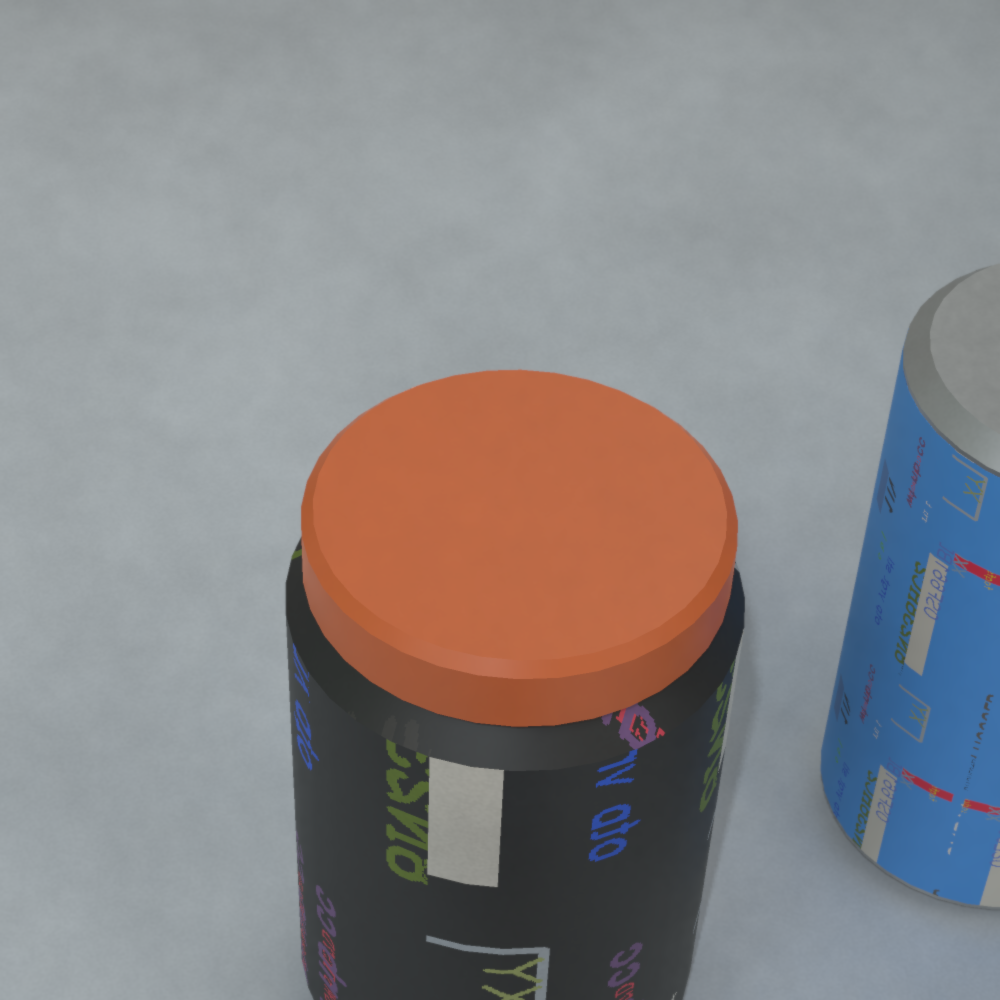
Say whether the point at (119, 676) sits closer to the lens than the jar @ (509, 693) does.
nope
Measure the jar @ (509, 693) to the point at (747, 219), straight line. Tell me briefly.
Somewhere around 309 mm.
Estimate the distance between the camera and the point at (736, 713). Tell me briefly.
Roughly 504 mm from the viewpoint.
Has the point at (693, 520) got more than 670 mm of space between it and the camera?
nope
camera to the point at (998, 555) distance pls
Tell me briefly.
I'd say 400 mm.
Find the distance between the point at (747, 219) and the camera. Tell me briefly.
632 mm.
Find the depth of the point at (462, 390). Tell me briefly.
Around 390 mm.
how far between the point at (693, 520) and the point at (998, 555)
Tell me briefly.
Roughly 64 mm.
